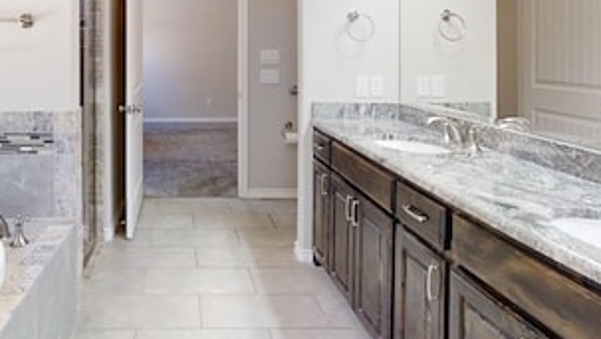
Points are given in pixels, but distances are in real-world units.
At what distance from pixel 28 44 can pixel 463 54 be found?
2172 mm

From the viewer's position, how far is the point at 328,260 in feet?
11.0

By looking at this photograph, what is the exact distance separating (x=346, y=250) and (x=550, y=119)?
1.08 meters

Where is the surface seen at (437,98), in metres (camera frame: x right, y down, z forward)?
(0.72, -0.40, 3.43)

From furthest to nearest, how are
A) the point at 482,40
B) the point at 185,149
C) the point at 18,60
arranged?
the point at 185,149 > the point at 482,40 > the point at 18,60

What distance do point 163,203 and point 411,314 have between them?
3.20 meters

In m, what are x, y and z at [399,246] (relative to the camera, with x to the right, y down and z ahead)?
(0.34, 0.28, 2.33)

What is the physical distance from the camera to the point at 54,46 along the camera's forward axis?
8.34 feet

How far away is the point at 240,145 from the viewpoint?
5329mm

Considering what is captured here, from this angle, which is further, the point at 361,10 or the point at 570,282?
the point at 361,10

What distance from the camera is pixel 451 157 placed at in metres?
2.56

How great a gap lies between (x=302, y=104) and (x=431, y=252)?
1.78 metres

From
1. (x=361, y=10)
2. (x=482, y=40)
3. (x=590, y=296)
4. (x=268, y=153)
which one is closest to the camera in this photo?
(x=590, y=296)

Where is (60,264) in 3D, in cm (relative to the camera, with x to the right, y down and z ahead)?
(-99, 40, 235)

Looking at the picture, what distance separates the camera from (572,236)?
151 centimetres

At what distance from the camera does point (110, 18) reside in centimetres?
387

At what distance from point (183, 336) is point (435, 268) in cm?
124

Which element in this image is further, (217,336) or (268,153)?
(268,153)

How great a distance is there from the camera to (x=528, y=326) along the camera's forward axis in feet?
5.07

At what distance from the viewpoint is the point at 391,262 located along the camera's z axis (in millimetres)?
2411

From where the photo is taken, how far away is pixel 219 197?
5.35 metres

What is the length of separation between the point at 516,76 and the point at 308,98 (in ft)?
4.25

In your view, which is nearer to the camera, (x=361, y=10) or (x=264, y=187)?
(x=361, y=10)
